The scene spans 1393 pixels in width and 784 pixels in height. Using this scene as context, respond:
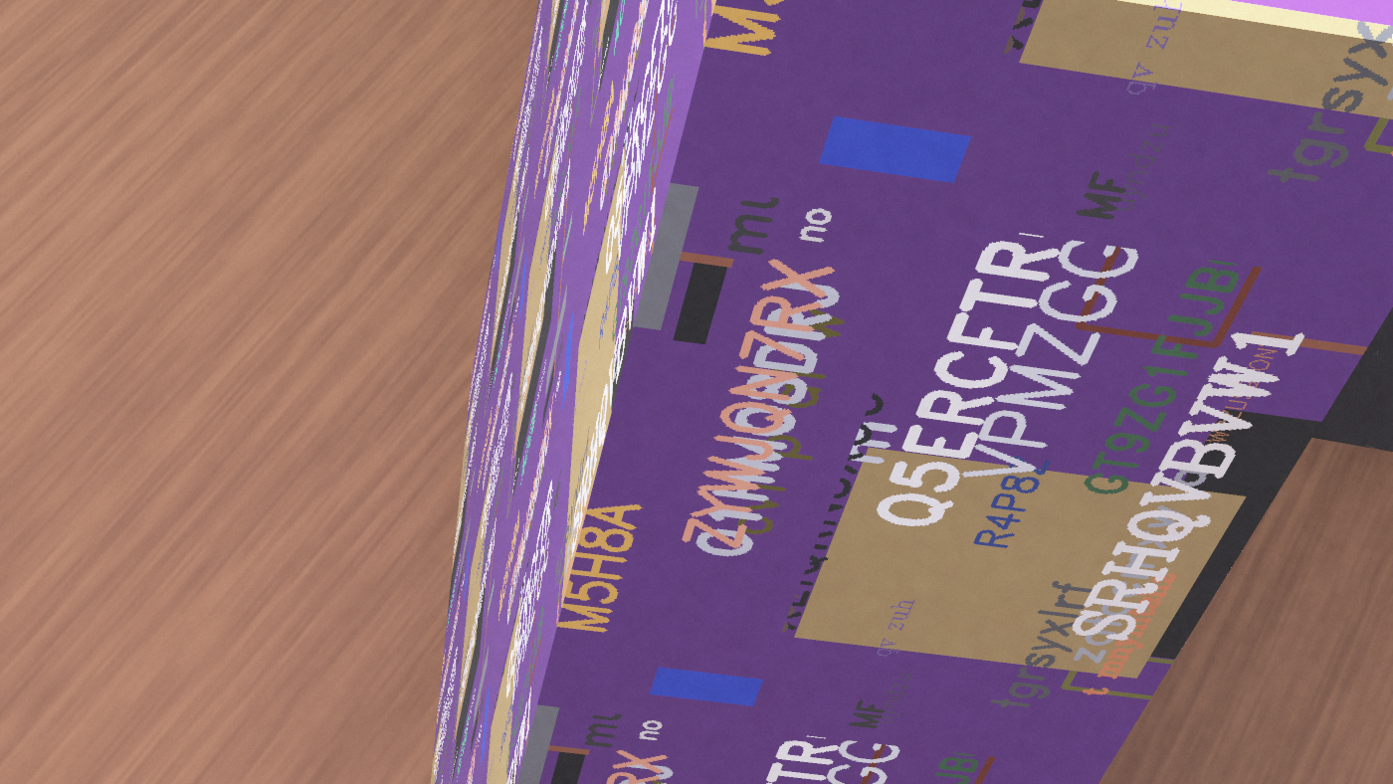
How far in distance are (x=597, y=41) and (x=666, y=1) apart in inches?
2.83

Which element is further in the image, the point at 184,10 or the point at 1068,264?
the point at 184,10

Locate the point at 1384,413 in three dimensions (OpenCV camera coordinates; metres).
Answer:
(0.146, 0.005, 0.525)

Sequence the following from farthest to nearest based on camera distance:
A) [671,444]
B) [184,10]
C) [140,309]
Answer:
[184,10], [140,309], [671,444]

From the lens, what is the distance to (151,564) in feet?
1.511

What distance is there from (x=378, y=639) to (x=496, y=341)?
7.5cm

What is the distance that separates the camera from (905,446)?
0.202m

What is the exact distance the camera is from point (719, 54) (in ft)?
0.554

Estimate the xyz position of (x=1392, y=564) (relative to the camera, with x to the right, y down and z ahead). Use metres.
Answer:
(0.144, 0.036, 0.515)

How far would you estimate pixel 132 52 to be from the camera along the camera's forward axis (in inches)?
21.28

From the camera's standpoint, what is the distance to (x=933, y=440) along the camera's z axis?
20.2cm

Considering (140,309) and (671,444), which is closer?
(671,444)

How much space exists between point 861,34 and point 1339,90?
3.3 cm

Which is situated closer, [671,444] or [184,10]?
[671,444]

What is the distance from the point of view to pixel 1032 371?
194mm

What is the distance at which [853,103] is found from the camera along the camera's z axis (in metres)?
0.172

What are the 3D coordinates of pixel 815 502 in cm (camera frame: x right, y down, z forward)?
(1.0, 0.9, 20.9)

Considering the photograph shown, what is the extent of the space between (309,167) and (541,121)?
0.581 feet

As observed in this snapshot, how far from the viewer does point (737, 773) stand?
0.243 metres

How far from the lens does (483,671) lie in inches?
12.92

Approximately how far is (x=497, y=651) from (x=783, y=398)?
11.6 centimetres

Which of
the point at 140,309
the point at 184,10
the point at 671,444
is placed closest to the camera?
the point at 671,444

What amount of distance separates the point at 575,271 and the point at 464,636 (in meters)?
0.144
